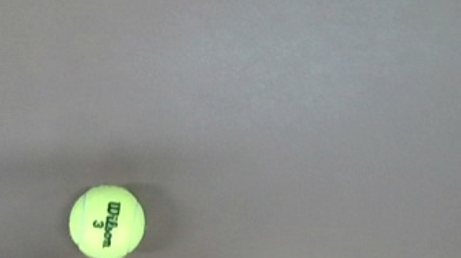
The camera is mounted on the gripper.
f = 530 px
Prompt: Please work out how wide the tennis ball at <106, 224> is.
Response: The true width of the tennis ball at <106, 224> is 6.6 cm.

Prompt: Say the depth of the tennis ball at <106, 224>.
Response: From the lens, the tennis ball at <106, 224> is about 45.6 cm away.

